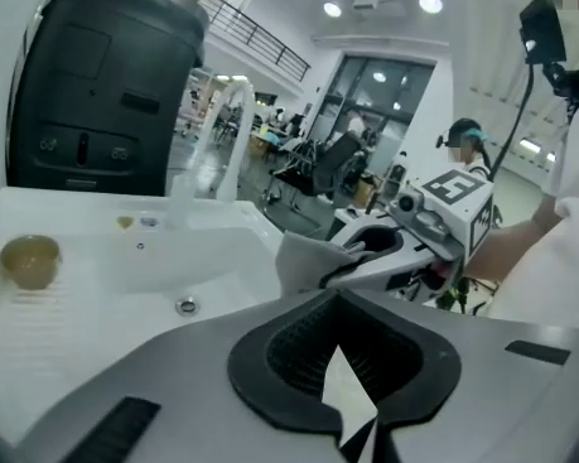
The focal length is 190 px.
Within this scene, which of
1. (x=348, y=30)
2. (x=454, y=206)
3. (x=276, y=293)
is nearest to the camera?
(x=454, y=206)

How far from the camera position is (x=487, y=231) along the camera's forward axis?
0.143 metres

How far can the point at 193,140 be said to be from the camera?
138.39 inches

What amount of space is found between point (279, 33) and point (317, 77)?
1945mm

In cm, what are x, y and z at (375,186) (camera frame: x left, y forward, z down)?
(-190.2, 387.7, -99.1)

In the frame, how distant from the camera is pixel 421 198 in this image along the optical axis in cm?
16.4

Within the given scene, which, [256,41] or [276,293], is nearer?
[276,293]

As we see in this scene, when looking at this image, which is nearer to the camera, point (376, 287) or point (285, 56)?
point (376, 287)

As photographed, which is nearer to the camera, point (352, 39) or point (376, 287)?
point (376, 287)

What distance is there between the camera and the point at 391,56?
11.036 feet

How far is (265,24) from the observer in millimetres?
3626

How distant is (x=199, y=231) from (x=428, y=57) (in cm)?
586.2

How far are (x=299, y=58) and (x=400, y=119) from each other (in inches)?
163.97

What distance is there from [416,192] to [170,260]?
21.15 inches

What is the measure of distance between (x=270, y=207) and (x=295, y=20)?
6.425 meters

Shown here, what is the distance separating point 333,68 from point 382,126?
9.304 ft

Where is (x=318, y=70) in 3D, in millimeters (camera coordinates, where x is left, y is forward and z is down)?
(-752, 5109, -5534)

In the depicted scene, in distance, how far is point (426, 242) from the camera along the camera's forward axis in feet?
0.500

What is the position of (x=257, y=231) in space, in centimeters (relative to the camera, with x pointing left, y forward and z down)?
(9.4, 58.3, 0.1)

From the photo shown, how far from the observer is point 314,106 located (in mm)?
5429

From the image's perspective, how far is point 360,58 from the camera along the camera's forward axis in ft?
13.927

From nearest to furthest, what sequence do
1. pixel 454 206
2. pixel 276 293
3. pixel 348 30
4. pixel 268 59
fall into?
1. pixel 454 206
2. pixel 276 293
3. pixel 348 30
4. pixel 268 59

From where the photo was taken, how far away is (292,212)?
2.184 metres
